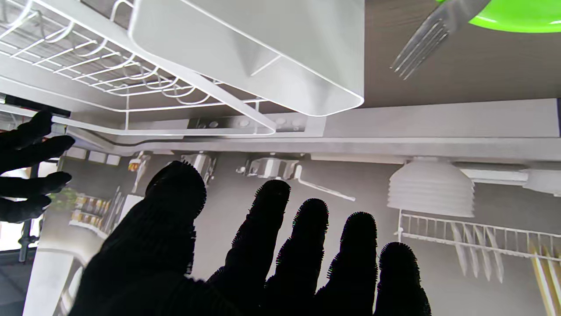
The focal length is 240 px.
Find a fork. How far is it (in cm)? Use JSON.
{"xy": [427, 40], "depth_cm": 14.4}
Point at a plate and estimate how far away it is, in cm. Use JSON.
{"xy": [522, 17], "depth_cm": 13.7}
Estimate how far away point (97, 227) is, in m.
0.773
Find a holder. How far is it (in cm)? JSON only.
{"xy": [262, 57], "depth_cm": 17.6}
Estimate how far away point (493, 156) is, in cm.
32.9
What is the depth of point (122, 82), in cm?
45.5
